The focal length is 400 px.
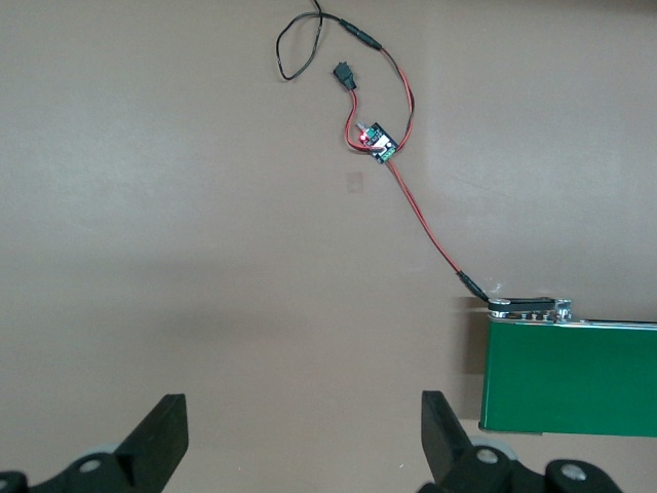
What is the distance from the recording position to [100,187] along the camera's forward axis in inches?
22.52

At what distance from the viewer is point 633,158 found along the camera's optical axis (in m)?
0.560

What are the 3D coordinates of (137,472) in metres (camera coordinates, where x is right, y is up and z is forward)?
(-0.056, -0.064, 0.113)

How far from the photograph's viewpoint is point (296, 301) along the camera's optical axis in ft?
1.927

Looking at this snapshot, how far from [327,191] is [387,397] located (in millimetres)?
322

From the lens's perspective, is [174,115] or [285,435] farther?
[285,435]

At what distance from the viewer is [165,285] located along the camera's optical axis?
586 mm

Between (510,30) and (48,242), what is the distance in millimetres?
727

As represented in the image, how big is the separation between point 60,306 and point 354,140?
0.501 meters

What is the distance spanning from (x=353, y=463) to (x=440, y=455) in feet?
1.825

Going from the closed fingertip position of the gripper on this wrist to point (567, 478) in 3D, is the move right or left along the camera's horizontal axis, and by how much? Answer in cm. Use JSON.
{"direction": "right", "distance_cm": 6.6}

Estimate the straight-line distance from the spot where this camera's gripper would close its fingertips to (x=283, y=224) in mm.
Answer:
427

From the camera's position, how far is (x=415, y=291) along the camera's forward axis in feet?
1.915

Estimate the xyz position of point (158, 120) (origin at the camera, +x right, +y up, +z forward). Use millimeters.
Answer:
(-246, 185, 562)

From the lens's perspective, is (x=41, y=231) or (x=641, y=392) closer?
(x=641, y=392)

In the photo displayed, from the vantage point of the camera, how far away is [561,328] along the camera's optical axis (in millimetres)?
516

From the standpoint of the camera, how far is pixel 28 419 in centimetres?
60.8

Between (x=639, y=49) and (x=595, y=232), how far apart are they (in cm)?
25.5

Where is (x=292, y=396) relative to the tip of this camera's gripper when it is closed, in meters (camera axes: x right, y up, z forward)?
(-0.050, -0.159, 0.438)

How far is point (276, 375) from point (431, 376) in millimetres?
233

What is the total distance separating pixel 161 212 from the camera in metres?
0.575

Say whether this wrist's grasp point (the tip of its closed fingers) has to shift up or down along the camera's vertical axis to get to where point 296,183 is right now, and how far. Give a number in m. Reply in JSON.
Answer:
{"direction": "up", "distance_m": 0.159}

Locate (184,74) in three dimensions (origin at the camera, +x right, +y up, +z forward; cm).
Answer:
(-20.7, 24.8, 55.5)

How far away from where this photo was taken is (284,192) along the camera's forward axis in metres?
0.571
